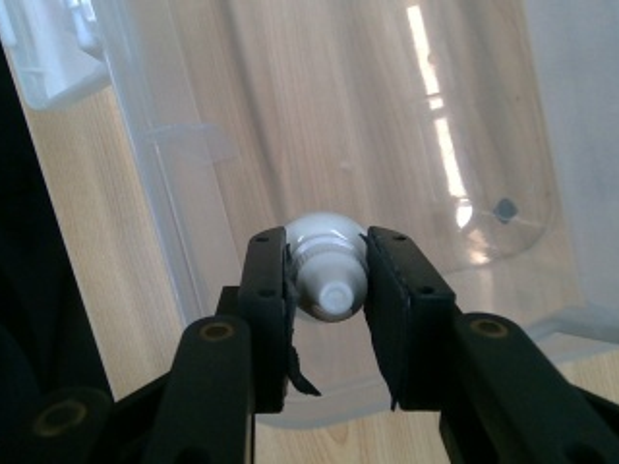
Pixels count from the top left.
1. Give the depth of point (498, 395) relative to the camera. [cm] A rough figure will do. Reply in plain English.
The depth of point (498, 395) is 6 centimeters.
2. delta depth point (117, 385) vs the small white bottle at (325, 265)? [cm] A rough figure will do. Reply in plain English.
With the small white bottle at (325, 265) set to zero depth, point (117, 385) sits at 13 centimeters.
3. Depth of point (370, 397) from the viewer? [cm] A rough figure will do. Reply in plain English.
Point (370, 397) is at a depth of 24 centimeters.
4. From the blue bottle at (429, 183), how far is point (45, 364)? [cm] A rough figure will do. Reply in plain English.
I can't see the blue bottle here.
